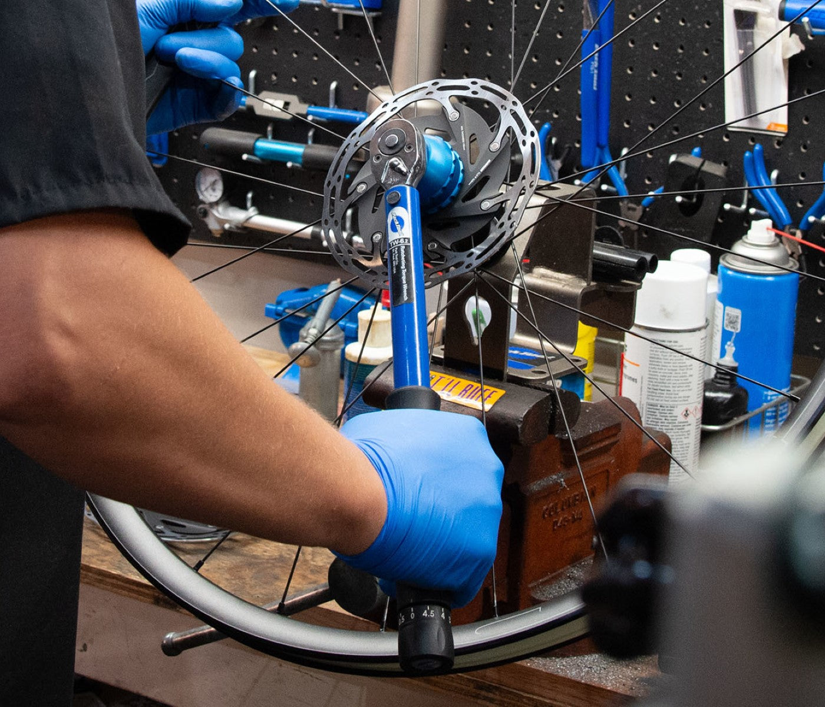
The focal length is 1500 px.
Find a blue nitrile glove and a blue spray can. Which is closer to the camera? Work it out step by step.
Blue nitrile glove: pixel (431, 499), depth ≈ 88.1 cm
Blue spray can: pixel (759, 317), depth ≈ 128.0 cm
Compare the depths: 88.1 < 128.0
Closer to the camera: blue nitrile glove
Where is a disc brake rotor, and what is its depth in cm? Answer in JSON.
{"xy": [477, 196], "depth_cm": 104.7}
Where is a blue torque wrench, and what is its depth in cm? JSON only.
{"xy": [411, 366], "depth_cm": 96.3}
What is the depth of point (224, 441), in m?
0.756
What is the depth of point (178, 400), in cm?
74.1
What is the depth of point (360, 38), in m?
1.529
